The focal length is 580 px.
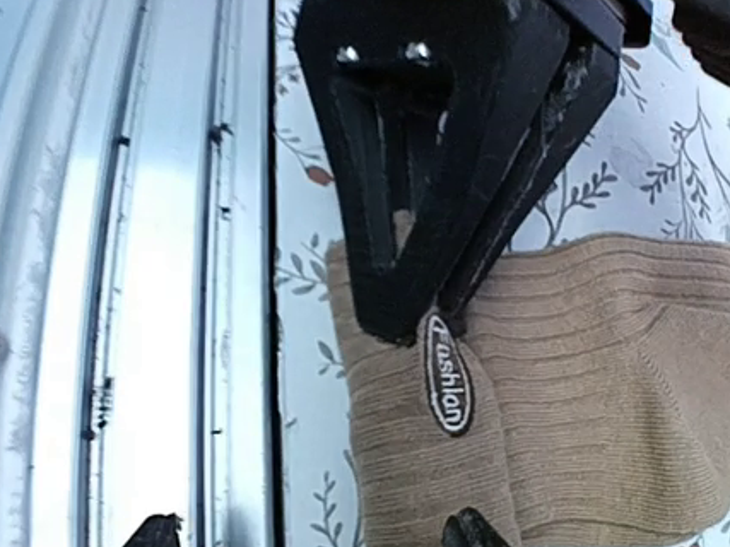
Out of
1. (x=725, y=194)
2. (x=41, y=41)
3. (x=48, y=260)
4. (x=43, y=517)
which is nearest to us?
(x=43, y=517)

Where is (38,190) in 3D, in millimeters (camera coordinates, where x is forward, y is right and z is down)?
(148, -94, -23)

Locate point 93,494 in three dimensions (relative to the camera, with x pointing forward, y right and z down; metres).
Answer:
(0.124, -0.065, 0.055)

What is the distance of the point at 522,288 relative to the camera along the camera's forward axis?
16.0 cm

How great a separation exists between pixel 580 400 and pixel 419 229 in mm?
72

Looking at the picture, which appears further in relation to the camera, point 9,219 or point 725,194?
point 725,194

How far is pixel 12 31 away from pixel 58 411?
0.14m

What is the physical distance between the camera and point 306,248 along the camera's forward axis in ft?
0.53

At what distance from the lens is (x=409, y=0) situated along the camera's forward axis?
4.28 inches

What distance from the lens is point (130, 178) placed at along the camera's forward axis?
15.8 centimetres

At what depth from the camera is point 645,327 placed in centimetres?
15.4

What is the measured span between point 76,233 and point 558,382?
138 mm

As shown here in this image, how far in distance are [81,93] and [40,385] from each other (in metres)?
0.09

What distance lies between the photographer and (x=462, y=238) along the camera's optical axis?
0.382ft

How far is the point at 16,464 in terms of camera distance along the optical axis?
12.0 cm

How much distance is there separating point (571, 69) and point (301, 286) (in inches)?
3.48

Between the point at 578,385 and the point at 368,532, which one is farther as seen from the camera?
the point at 578,385

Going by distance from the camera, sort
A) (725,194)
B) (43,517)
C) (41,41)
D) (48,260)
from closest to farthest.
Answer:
1. (43,517)
2. (48,260)
3. (41,41)
4. (725,194)

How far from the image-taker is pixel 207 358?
5.67 inches

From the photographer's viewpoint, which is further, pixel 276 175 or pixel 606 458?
pixel 276 175

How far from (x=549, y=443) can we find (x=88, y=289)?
0.13 metres

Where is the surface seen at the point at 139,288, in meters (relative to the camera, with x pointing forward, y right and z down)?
(0.146, -0.060, 0.004)

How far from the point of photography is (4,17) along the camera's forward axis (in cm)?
16.8
